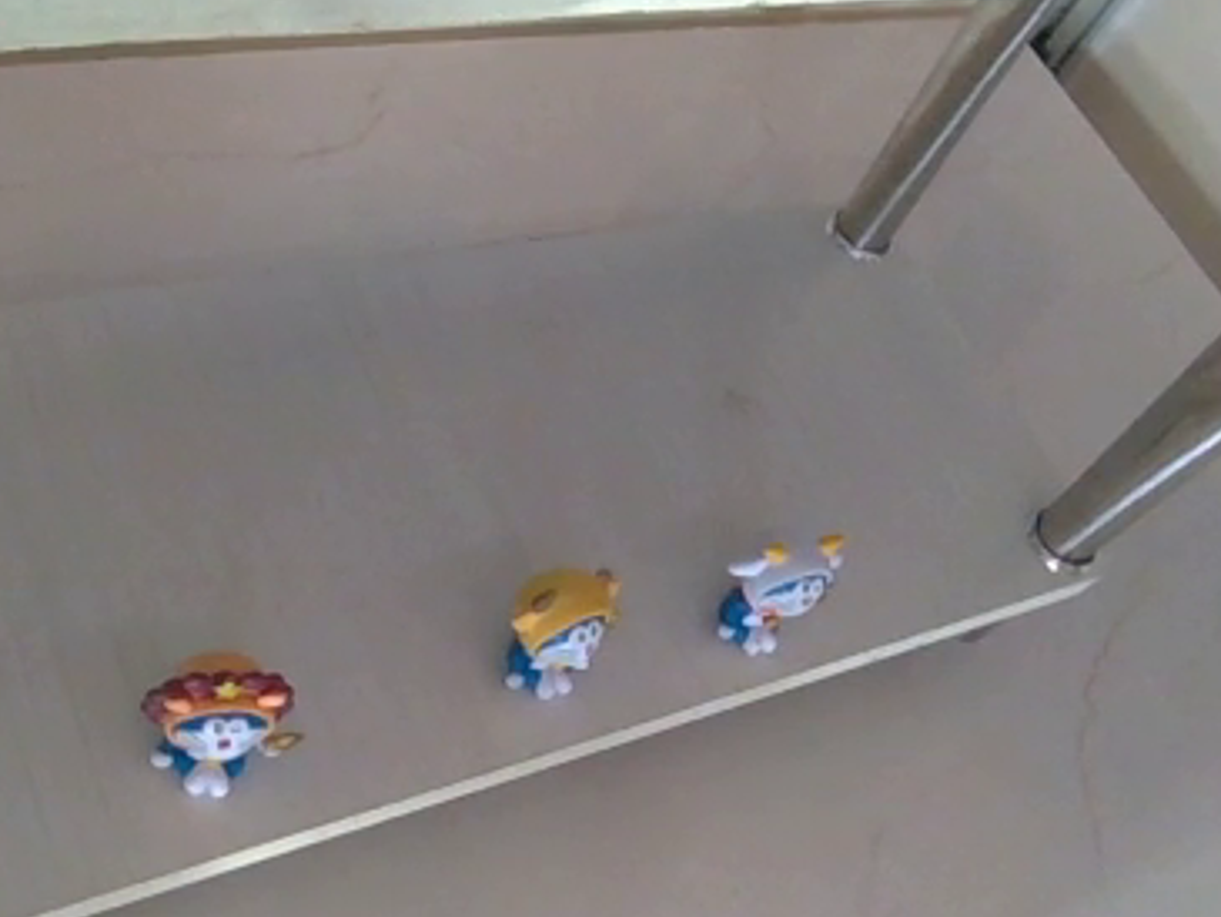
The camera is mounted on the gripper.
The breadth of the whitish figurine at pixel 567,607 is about 26 mm.
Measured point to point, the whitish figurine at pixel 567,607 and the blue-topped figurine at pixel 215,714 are 107 mm apart.
